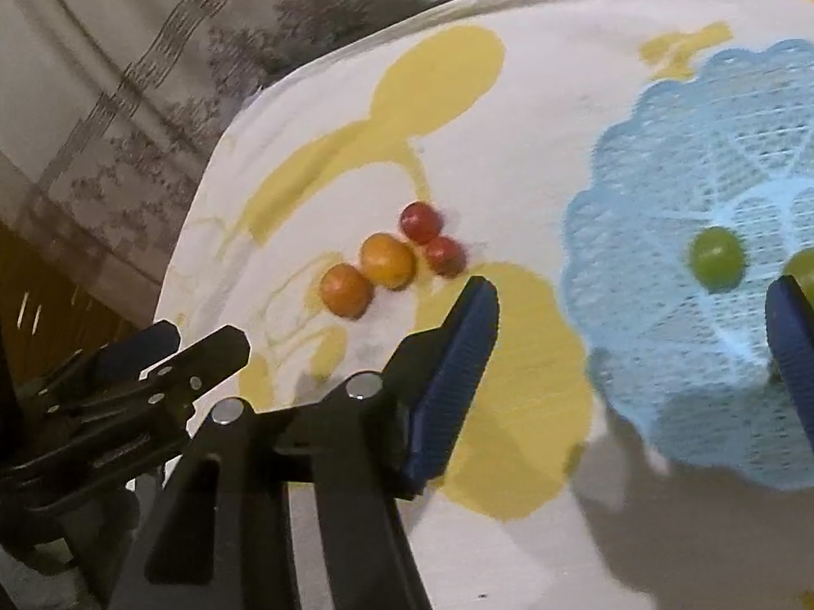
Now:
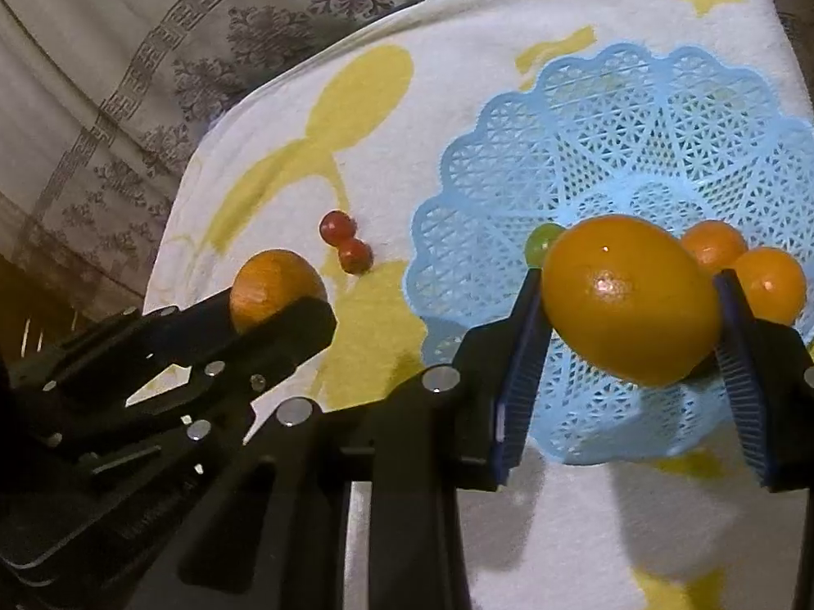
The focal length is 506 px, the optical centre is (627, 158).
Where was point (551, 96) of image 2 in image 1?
[712, 89]
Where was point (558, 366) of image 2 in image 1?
[727, 382]
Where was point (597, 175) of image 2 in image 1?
[754, 177]
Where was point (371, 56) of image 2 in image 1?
[448, 36]
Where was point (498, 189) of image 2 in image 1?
[650, 187]
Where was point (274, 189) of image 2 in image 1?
[330, 174]
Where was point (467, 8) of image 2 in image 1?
out of view
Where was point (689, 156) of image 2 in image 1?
out of view
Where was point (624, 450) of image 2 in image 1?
out of view
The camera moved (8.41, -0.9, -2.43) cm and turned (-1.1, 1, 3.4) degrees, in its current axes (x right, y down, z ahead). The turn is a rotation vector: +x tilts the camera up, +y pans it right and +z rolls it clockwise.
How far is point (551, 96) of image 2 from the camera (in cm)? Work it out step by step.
Same point in image 1: (712, 89)
Lens distortion: small
Corrected for the turn = (712, 89) rotated by (1.1, -1, -3.4) degrees = (699, 75)
Disparity in x = 699 − 551 = 148 px
Pixels from centre = 699 − 627 = 72 px
Depth = (focal length × move right − pixels from centre × move ahead) ÷ disparity = (506 × 8.41 − 72 × (-2.43)) ÷ 148 = (4255.46 − (-174.96)) ÷ 148 = 4430.42 ÷ 148 = 29.9 cm
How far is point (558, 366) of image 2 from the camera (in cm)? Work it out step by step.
Same point in image 1: (727, 382)
Lens distortion: too large to triangulate
Estimated depth ≈ 24.1 cm
